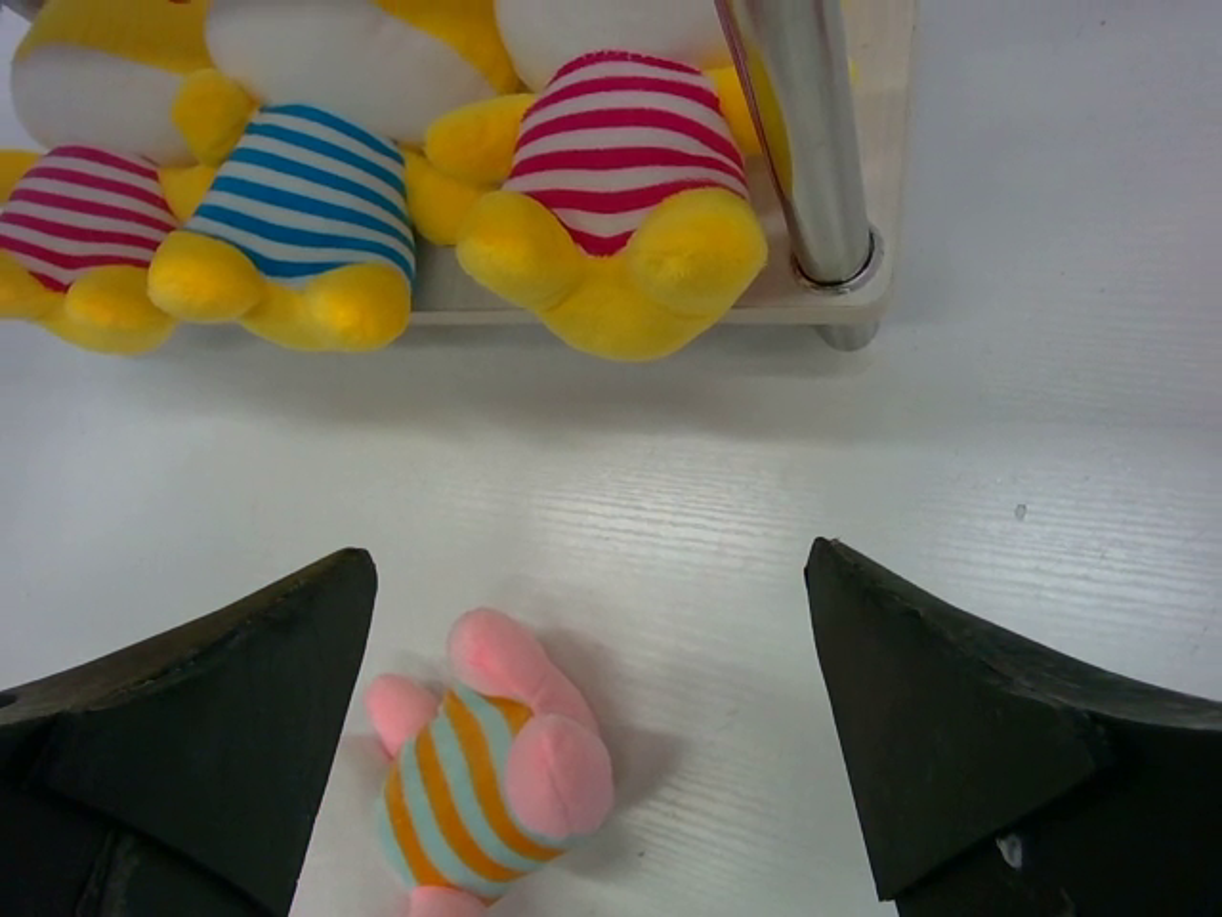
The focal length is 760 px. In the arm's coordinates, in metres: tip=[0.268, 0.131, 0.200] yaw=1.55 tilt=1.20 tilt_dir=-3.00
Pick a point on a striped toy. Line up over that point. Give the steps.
Striped toy: pixel (499, 784)
Spot straight below the gripper: (767, 626)
Error right in the image ≈ -0.083 m
Error up in the image ≈ -0.056 m
Image right, in the arm's axes = (cos(yaw), sin(yaw)) = (cos(1.55), sin(1.55)) = (0.021, 1.000)
Image up, in the arm's axes = (-sin(yaw), cos(yaw)) = (-1.000, 0.021)
Move = error right · image right + error up · image up = -0.083 · (0.021, 1.000) + (-0.056) · (-1.000, 0.021) = (0.054, -0.084) m
Target = tip + move = (0.268, 0.131) + (0.054, -0.084) = (0.322, 0.047) m
Length of the move = √(0.054² + (-0.084)²) = 0.100 m
Lined up before the move (within 0.02 m)? 0.100 ≥ 0.02, so no
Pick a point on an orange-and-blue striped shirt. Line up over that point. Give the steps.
Orange-and-blue striped shirt: pixel (451, 831)
Spot straight below the gripper: (767, 626)
Error right in the image ≈ -0.103 m
Error up in the image ≈ -0.072 m
Image right, in the arm's axes = (cos(yaw), sin(yaw)) = (cos(1.55), sin(1.55)) = (0.021, 1.000)
Image up, in the arm's axes = (-sin(yaw), cos(yaw)) = (-1.000, 0.021)
Move = error right · image right + error up · image up = -0.103 · (0.021, 1.000) + (-0.072) · (-1.000, 0.021) = (0.070, -0.105) m
Target = tip + move = (0.268, 0.131) + (0.070, -0.105) = (0.338, 0.026) m
Length of the move = √(0.070² + (-0.105)²) = 0.126 m
Lined up before the move (within 0.02 m)? 0.126 ≥ 0.02, so no
